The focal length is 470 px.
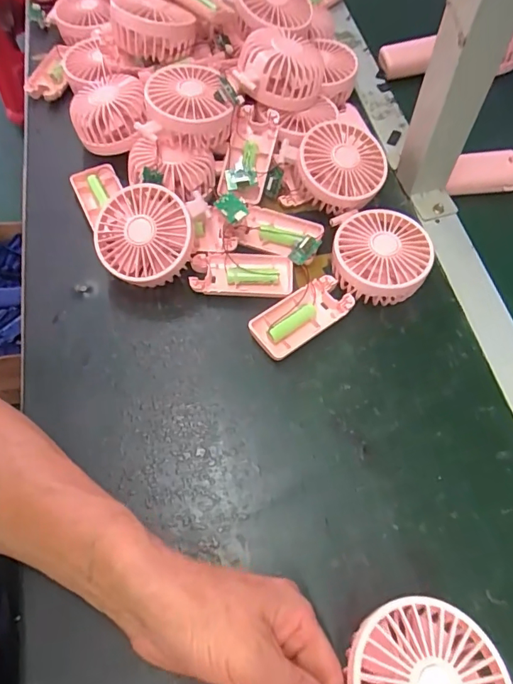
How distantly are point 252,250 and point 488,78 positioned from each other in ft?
0.812

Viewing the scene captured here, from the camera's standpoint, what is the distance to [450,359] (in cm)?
41.6

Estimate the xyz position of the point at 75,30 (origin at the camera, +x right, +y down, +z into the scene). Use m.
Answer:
(-0.225, -0.388, 0.588)

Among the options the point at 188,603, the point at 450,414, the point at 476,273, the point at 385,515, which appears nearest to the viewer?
the point at 188,603

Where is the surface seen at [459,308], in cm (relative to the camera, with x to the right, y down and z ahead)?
(18.8, -3.1, 43.8)

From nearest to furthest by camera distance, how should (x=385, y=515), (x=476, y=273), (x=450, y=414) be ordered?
(x=385, y=515) < (x=450, y=414) < (x=476, y=273)

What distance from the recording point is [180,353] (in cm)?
41.9

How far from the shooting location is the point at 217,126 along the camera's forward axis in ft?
1.496

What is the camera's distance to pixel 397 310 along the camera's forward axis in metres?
0.440

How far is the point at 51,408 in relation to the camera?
1.254 feet

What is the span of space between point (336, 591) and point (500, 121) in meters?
0.680

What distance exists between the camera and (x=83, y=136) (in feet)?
1.665

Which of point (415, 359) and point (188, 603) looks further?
point (415, 359)

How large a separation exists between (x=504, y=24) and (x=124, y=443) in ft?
1.440

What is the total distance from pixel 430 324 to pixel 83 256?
0.333 metres

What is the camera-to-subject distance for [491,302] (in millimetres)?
452

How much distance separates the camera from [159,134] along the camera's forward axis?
1.497 ft

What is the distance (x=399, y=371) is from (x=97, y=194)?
1.151 feet

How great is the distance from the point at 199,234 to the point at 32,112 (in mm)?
280

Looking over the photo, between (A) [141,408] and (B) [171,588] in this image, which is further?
(A) [141,408]

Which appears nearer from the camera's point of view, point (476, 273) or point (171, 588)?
point (171, 588)

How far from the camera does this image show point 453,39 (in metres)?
0.380

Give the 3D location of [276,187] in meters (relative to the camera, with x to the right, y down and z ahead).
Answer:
(0.020, -0.159, 0.483)
